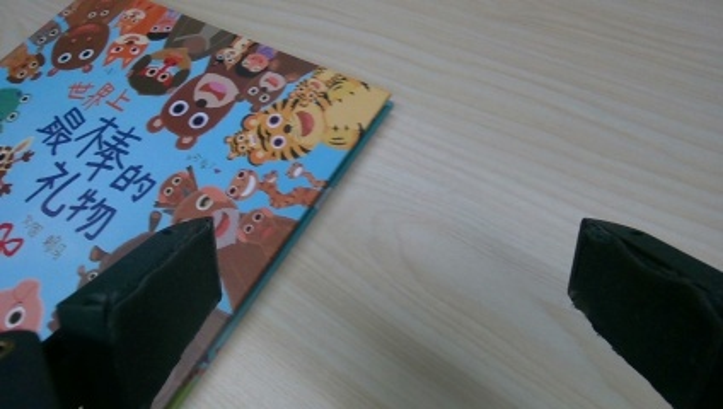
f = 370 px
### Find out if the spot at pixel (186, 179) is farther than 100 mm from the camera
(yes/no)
yes

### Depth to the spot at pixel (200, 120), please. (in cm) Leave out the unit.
22.7

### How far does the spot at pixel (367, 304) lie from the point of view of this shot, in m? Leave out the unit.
0.170

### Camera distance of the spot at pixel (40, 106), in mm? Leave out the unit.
257

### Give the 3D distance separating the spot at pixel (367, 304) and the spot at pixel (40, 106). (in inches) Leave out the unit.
10.6

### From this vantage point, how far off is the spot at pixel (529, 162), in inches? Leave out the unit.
7.5

